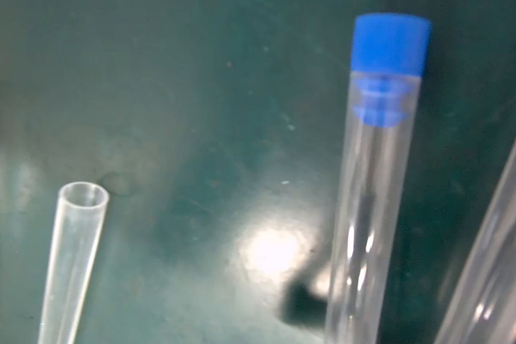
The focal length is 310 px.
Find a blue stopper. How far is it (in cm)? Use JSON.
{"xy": [389, 47], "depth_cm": 7.0}
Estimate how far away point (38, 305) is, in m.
0.178
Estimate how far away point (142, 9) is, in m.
0.102
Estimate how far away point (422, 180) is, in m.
0.083
